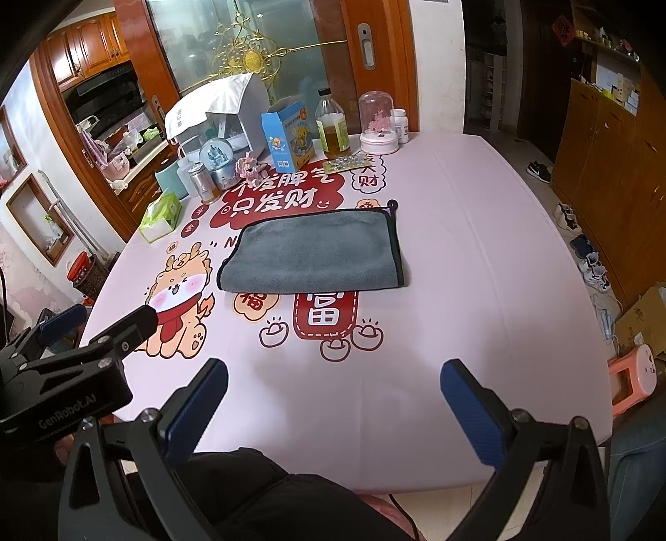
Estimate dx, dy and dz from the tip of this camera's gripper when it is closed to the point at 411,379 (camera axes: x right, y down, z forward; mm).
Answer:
(93, 77, 158)

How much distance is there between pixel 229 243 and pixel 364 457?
0.458 metres

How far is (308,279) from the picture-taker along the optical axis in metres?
0.378

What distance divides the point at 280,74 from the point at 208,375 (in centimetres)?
88.1

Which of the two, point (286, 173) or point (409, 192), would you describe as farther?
point (286, 173)

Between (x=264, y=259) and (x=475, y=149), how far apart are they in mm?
662

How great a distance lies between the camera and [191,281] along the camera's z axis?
0.453 m

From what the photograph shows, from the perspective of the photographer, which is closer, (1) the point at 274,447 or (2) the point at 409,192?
(1) the point at 274,447

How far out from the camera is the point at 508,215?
0.415 meters

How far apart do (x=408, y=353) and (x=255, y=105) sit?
76.5 cm

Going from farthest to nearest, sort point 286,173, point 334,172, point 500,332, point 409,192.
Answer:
point 286,173 → point 334,172 → point 409,192 → point 500,332

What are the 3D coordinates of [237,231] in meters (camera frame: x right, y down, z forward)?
(-0.209, -0.120, 0.515)

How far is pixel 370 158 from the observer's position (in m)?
0.602

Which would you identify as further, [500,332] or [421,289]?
[421,289]

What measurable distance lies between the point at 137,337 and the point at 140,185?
181.2 cm

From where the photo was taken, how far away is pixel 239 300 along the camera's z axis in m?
0.403

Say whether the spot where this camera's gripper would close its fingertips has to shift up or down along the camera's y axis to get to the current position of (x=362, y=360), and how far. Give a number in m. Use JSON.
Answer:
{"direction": "down", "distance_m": 0.058}

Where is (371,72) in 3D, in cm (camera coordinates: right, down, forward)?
(11.1, -64.5, 55.9)

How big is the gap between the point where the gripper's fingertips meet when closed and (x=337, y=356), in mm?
200

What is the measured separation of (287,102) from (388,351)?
23.93 inches

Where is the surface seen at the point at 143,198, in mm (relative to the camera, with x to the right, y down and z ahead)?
(-1294, -600, 1298)

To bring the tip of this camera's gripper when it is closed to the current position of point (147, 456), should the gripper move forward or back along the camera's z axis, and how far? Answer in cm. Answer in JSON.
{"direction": "back", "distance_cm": 8.2}

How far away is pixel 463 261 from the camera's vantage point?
14.64 inches

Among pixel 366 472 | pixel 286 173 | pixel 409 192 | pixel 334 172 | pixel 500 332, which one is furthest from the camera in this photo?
pixel 286 173

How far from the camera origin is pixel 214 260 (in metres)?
0.473

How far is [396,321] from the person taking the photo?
33.6cm

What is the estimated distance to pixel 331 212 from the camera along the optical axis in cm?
47.5
